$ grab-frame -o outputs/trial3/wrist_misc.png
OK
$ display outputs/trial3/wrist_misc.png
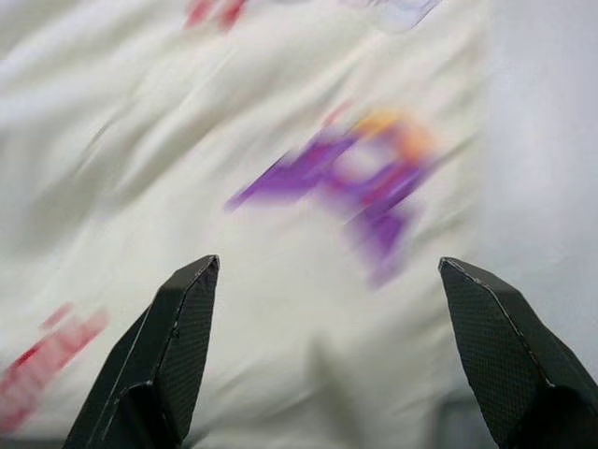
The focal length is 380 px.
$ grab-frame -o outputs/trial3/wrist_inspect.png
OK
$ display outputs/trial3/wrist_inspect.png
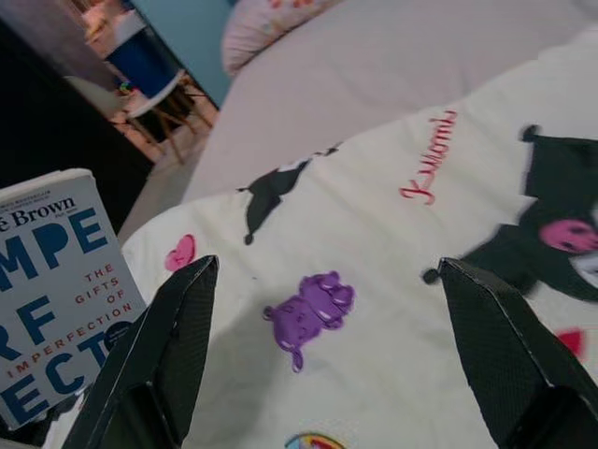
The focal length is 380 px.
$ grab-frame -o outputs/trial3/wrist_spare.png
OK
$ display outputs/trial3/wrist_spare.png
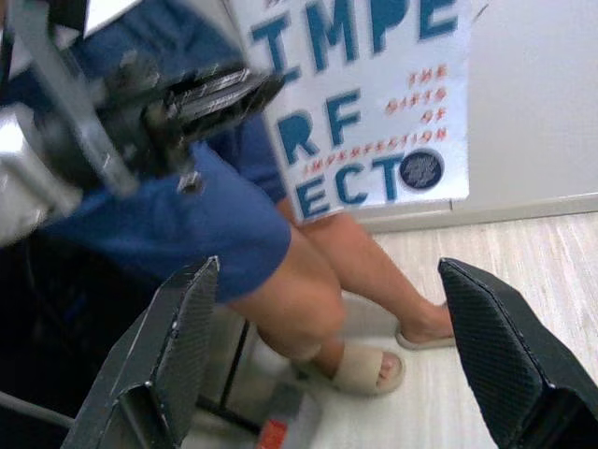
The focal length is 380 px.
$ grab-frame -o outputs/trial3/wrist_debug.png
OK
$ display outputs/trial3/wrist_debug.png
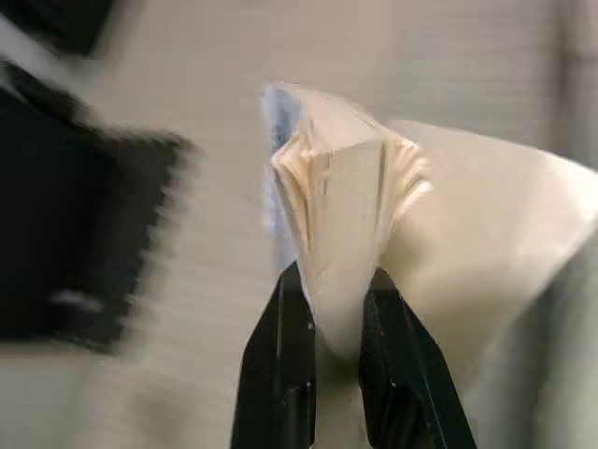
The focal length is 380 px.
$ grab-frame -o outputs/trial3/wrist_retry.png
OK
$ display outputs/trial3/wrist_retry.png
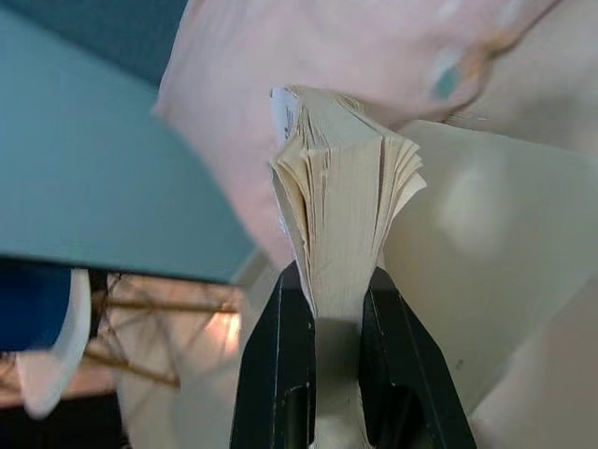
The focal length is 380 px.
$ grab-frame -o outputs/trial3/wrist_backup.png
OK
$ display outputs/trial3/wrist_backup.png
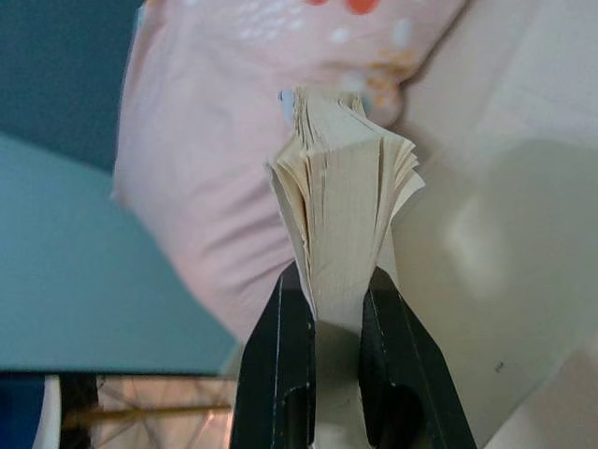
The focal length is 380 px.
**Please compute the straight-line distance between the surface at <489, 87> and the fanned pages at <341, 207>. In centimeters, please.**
23.2

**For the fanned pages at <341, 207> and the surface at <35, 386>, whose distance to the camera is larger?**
surface at <35, 386>

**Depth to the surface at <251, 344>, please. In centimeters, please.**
7.0

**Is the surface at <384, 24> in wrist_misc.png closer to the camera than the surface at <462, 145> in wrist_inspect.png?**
Yes.

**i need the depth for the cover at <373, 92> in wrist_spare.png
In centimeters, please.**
24.8

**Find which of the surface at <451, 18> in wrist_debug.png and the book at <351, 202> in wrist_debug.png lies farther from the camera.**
surface at <451, 18> in wrist_debug.png

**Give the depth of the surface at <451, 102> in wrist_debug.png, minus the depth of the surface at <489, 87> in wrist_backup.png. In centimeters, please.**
58.0

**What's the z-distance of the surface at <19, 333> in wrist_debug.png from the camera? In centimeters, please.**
81.1

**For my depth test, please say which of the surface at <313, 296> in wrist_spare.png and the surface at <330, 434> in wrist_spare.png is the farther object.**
surface at <330, 434> in wrist_spare.png

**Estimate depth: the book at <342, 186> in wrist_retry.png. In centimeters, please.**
7.8

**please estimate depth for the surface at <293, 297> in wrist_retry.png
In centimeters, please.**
7.9

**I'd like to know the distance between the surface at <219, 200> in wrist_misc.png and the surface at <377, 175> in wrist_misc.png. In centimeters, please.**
12.8

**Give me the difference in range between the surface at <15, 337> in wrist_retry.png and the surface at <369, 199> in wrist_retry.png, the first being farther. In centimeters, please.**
81.4

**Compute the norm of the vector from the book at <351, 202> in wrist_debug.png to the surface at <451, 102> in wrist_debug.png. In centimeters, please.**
87.0

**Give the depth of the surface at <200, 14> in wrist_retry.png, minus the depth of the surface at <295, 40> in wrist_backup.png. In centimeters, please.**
8.5

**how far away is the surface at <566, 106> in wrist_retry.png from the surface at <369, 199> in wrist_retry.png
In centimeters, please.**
27.7

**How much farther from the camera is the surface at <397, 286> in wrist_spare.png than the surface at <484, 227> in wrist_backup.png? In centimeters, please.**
44.3

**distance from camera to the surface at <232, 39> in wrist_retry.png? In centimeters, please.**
33.8

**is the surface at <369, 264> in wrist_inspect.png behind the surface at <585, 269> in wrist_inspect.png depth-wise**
Yes.

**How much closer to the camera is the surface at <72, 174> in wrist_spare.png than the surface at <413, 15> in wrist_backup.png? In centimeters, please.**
9.9

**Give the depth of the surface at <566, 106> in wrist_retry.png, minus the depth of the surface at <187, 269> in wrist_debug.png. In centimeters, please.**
-56.7

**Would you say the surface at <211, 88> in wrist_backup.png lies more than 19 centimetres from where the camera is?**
Yes.

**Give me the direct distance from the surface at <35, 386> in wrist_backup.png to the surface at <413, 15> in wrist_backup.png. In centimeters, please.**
96.1

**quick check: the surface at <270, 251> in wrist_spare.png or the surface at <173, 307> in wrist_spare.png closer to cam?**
surface at <173, 307> in wrist_spare.png

